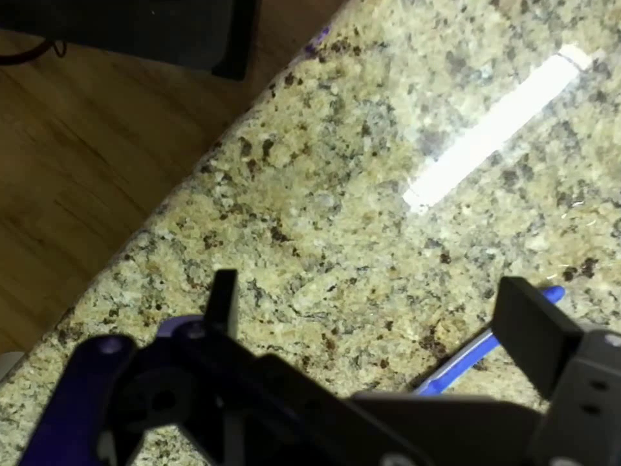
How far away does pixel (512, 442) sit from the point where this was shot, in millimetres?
Roughly 87 millimetres.
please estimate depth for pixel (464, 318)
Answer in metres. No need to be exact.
Around 0.30 metres.
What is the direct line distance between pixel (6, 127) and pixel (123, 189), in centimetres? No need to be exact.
Around 31 centimetres.
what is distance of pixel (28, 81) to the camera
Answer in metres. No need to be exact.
1.07 metres or so.
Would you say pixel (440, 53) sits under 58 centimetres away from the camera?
Yes.
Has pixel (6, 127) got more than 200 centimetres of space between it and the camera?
No.
